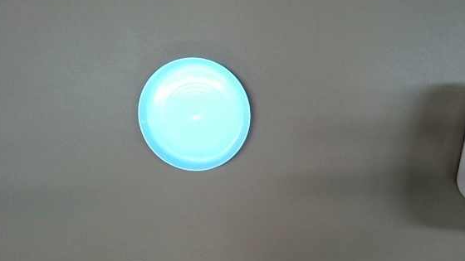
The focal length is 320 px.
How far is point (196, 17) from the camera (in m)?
0.521
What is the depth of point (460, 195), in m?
0.569
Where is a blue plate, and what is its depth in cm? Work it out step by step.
Location: (194, 109)
Endpoints: (138, 114), (250, 114)
Size in pixels = 250 − 138 = 112 px
Actual size ≈ 18.7 cm
Depth = focal length × actual size / size in pixels = 320 × 18.7 / 112 = 53.4 cm
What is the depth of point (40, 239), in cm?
59.1
